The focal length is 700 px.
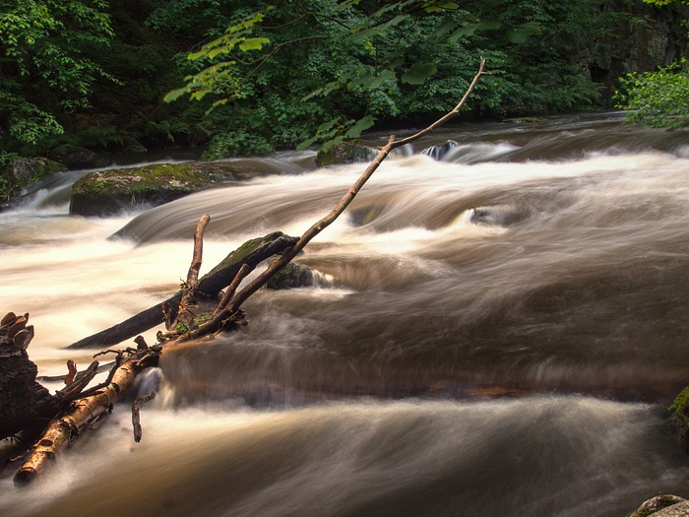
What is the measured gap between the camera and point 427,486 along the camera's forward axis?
131 inches

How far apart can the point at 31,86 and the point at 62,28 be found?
2488mm

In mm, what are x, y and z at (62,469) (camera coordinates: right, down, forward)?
(-1536, 1148, 3628)

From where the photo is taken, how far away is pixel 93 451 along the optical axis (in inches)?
152

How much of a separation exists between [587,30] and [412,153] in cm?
1230

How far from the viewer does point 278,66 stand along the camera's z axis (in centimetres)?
432

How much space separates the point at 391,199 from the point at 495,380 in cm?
544

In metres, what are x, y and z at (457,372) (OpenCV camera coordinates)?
(0.70, 0.72, 4.45)

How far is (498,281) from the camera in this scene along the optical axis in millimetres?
6023

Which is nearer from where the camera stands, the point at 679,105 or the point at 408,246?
the point at 408,246

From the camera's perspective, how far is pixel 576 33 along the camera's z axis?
23081 mm

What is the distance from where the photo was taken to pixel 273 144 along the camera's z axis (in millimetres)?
15864

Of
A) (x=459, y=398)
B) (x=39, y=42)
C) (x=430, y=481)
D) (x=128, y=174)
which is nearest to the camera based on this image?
(x=430, y=481)

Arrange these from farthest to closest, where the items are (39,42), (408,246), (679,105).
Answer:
(39,42)
(679,105)
(408,246)

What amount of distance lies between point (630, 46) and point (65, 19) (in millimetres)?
18447

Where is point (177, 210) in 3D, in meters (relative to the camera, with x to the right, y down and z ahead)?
(-2.54, -0.73, 10.41)

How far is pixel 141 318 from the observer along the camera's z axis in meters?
5.60

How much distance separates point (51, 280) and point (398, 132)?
11125 millimetres

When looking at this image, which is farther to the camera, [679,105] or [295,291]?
[679,105]

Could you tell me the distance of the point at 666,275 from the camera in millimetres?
5674

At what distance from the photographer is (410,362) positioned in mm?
4619

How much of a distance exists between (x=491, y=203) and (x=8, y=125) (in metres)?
12.7

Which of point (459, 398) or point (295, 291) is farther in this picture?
point (295, 291)
